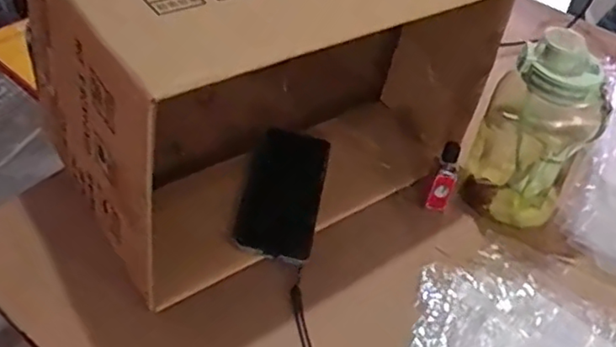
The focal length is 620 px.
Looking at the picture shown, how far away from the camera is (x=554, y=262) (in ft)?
2.178

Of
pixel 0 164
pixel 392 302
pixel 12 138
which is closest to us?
pixel 392 302

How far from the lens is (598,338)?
0.586 m

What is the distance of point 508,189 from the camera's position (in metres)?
0.677

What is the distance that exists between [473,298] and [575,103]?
0.682 ft

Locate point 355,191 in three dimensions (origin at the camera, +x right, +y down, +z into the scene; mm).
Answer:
(54, 20, 710)

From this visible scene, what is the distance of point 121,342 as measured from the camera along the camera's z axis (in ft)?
1.811

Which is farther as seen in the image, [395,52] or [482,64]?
[395,52]

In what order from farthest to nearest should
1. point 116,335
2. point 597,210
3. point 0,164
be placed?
point 0,164 → point 597,210 → point 116,335

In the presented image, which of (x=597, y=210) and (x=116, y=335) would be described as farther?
(x=597, y=210)

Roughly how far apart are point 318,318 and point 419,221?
0.158m

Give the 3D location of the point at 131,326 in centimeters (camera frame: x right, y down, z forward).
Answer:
(-15.5, 13.4, 56.2)

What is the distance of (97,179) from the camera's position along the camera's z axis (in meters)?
0.574

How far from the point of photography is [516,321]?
0.589m

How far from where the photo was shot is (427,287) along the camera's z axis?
0.607 metres

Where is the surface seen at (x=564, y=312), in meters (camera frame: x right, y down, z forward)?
(0.243, 0.130, 0.603)

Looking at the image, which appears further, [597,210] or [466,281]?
[597,210]

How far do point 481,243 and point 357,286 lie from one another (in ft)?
0.515

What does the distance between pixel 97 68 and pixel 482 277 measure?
408 millimetres

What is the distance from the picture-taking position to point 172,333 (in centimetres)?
55.6

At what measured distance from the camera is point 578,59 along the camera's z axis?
0.580m

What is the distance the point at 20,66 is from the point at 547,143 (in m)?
0.757

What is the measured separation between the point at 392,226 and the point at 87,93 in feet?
1.100
